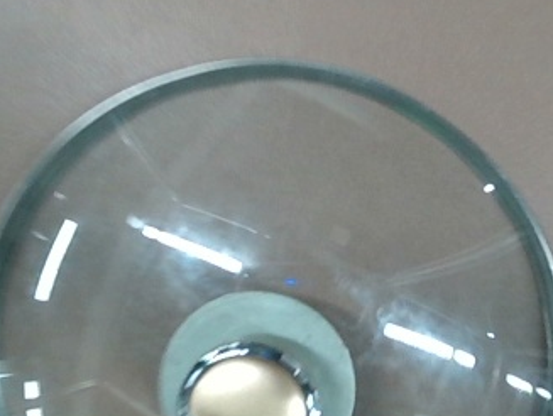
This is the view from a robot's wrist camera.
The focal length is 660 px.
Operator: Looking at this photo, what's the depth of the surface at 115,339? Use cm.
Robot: 27.0 cm
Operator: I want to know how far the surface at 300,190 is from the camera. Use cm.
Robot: 26.1 cm
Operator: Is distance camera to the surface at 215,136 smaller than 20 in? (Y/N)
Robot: Y
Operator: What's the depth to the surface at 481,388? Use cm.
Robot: 25.7 cm
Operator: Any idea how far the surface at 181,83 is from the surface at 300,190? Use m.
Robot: 0.063 m
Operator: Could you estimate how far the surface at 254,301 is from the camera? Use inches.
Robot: 9.0 in
